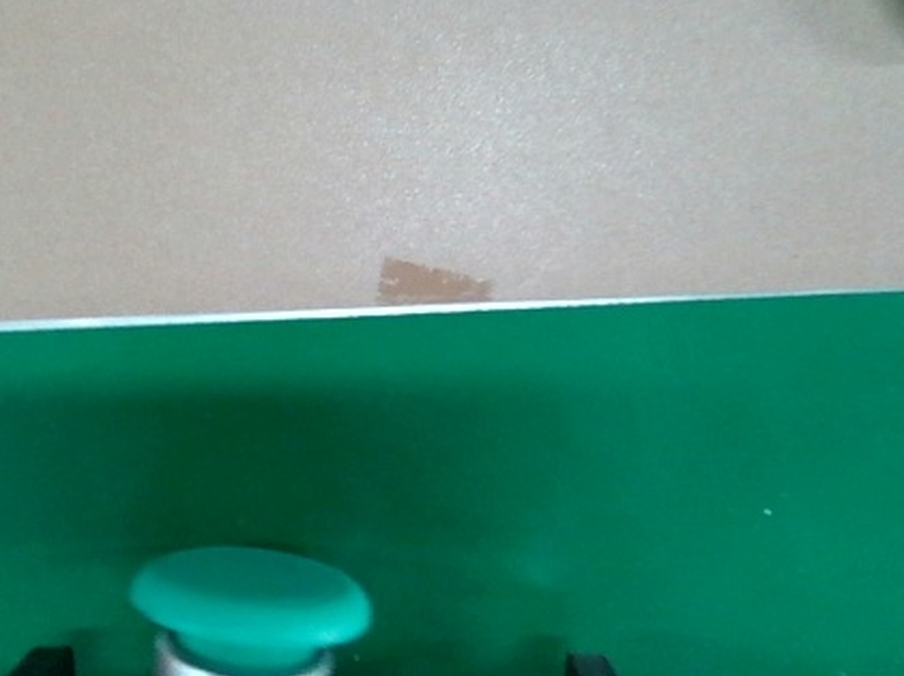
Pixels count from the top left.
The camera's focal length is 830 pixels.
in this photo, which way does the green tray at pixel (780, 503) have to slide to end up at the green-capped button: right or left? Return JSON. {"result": "left"}
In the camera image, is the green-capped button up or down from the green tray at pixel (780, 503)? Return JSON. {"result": "down"}
